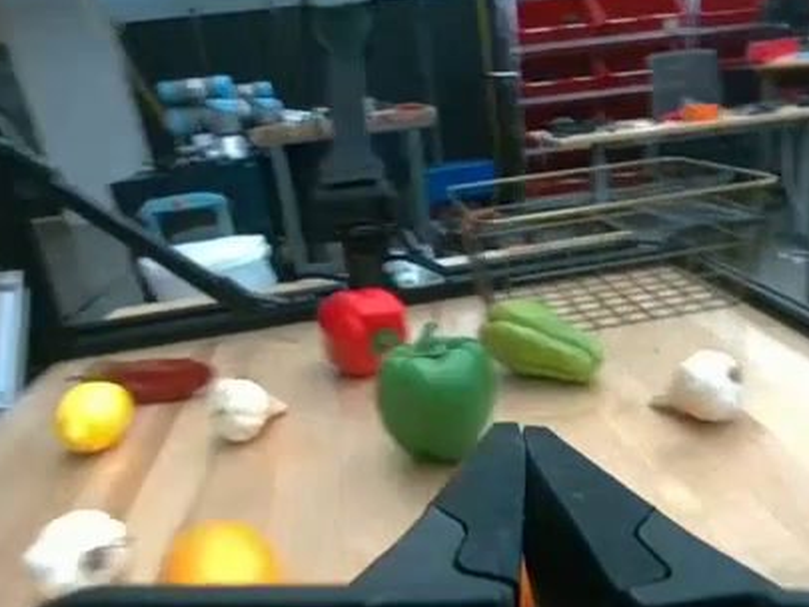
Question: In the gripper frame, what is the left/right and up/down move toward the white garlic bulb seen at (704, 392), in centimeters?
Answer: right 14.5 centimeters, down 12.8 centimeters

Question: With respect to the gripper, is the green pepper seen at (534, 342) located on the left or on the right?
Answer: right

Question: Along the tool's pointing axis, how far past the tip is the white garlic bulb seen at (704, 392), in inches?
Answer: approximately 11.5 inches

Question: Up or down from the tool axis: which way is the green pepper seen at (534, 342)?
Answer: down

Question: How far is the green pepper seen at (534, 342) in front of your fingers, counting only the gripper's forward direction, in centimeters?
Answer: approximately 37.9 centimeters

